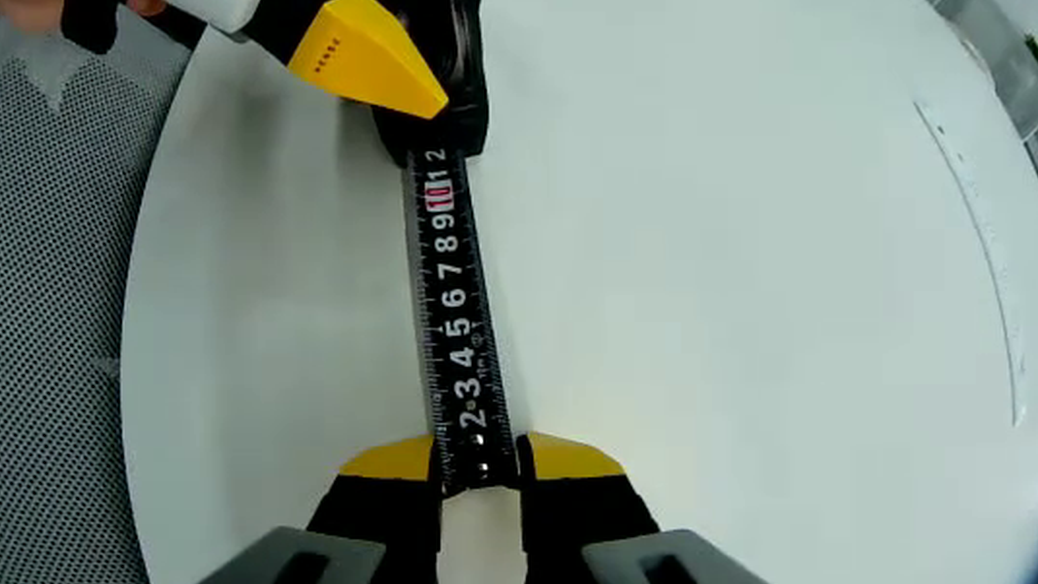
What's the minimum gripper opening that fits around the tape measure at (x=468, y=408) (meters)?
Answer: 0.023 meters
